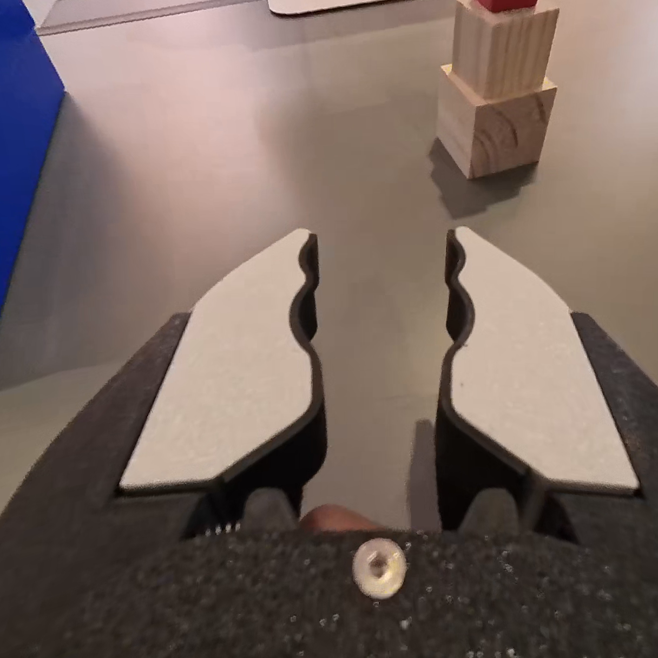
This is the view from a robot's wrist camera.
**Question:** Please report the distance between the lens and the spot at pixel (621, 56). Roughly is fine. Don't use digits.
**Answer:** thirty centimetres

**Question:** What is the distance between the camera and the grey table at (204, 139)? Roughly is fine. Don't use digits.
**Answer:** thirty-two centimetres

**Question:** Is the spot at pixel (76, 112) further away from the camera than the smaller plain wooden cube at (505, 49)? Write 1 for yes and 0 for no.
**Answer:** 1

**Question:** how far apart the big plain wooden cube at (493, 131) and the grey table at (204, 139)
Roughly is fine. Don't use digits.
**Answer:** twenty-one centimetres

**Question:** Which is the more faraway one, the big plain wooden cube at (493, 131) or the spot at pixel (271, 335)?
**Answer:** the big plain wooden cube at (493, 131)

